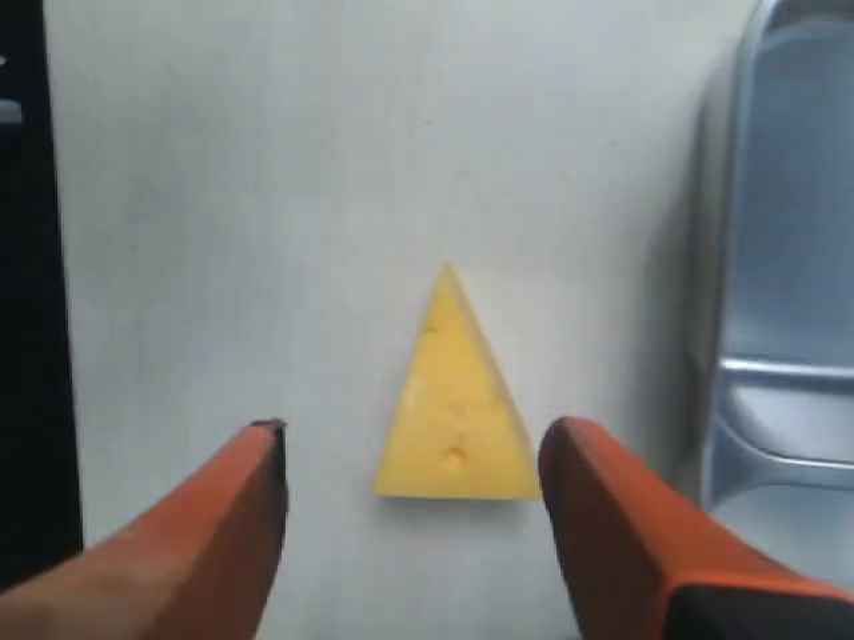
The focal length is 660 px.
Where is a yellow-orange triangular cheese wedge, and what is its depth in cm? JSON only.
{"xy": [449, 415], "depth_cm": 19.4}
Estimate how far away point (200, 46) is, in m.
0.21
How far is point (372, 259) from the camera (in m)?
0.21
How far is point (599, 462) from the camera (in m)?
0.10
